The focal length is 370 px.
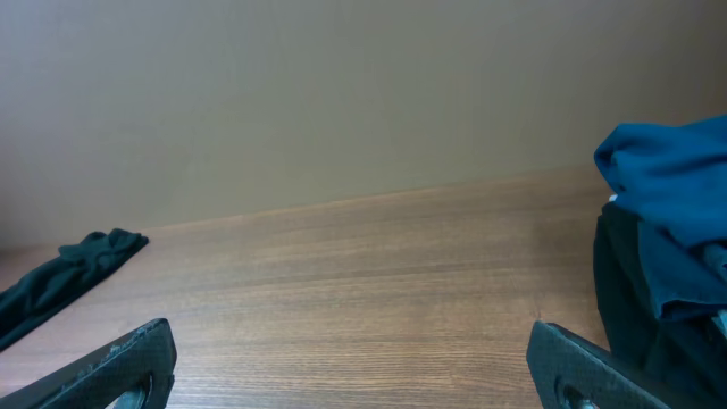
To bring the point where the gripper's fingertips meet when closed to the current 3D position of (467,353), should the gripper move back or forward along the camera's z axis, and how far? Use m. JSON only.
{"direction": "forward", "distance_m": 0.215}

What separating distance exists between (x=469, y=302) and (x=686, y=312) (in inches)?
6.48

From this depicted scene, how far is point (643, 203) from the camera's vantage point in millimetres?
281

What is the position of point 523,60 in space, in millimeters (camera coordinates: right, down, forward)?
(225, -197, 504)

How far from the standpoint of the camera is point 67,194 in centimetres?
75.5

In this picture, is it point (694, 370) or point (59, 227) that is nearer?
point (694, 370)

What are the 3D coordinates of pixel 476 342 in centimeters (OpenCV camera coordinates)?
(10.1, 12.1, 31.8)

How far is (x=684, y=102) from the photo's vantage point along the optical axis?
50.1 cm

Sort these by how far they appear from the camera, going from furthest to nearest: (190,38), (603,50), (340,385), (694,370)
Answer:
(190,38) → (603,50) → (340,385) → (694,370)

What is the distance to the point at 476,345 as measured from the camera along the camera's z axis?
0.315m

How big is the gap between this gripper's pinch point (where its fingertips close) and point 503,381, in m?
0.238

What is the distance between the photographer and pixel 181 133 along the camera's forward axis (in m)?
0.641

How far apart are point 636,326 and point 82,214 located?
0.946m

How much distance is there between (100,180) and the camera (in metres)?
0.721

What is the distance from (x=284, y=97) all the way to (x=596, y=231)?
46.5 centimetres

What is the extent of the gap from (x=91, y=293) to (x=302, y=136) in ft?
1.331

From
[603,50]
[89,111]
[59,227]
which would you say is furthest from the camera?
[59,227]

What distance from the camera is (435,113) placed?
22.00 inches

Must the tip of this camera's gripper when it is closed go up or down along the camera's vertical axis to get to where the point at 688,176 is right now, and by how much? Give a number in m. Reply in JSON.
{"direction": "up", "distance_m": 0.055}

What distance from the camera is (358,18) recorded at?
0.509 meters

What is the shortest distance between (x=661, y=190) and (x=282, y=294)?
382mm

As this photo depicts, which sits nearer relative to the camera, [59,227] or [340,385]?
[340,385]

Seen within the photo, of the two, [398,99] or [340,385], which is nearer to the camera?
[340,385]

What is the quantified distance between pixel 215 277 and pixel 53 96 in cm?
46.3

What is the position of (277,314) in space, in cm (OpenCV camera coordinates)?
(-9.3, 12.5, 41.5)

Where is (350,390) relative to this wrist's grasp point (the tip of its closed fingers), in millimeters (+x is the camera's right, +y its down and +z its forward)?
(-8, 120, 209)

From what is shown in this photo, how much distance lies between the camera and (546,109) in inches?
20.97
